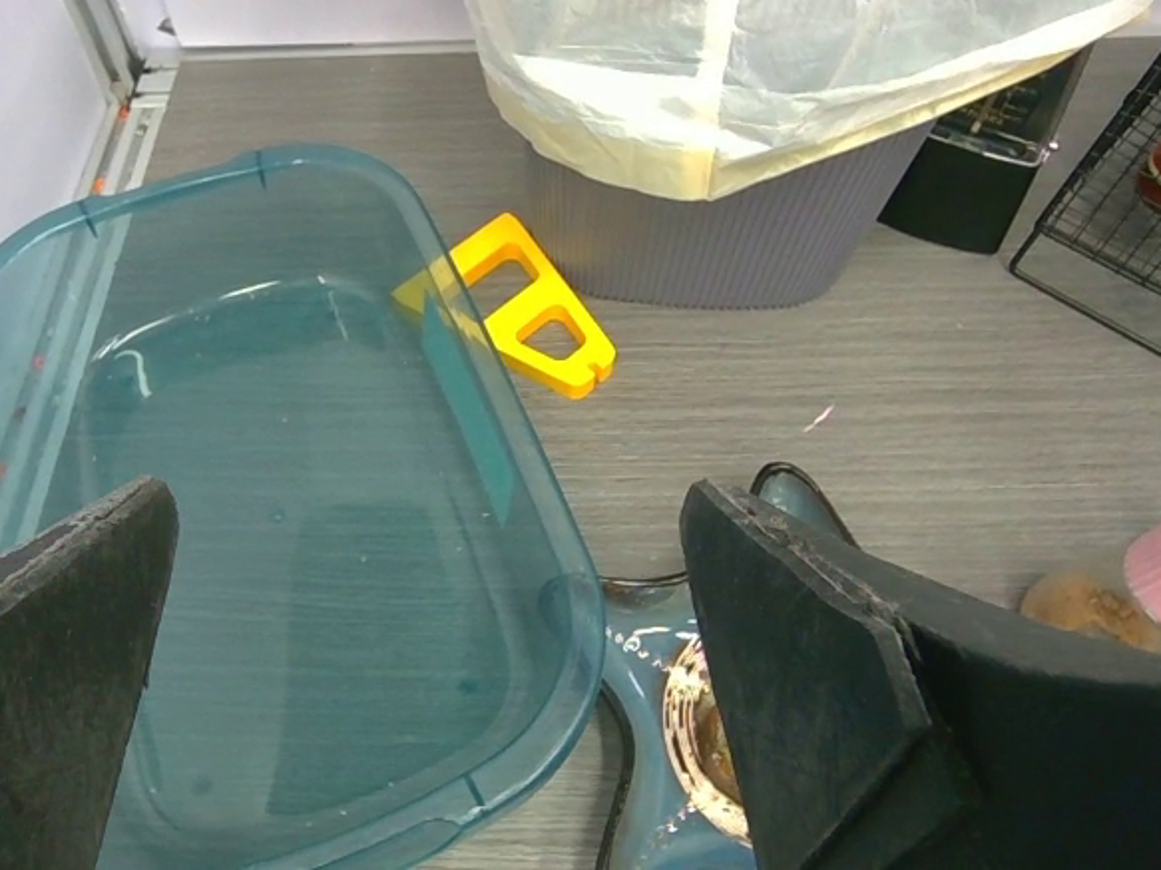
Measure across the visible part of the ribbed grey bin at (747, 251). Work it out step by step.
True size ≈ 18.9 cm
Edge pixels: (533, 236), (877, 213)
Size in pixels = √((877 − 533)² + (236 − 213)²) = 345 px
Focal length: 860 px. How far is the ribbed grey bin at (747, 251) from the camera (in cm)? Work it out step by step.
Depth = focal length × true size / size in pixels = 860 × 18.9 / 345 = 47.1 cm
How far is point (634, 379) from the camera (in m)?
0.493
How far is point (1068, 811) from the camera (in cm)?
6.2
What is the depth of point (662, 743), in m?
0.376
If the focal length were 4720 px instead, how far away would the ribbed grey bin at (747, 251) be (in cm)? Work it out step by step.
Depth = focal length × true size / size in pixels = 4720 × 18.9 / 345 = 258.6 cm
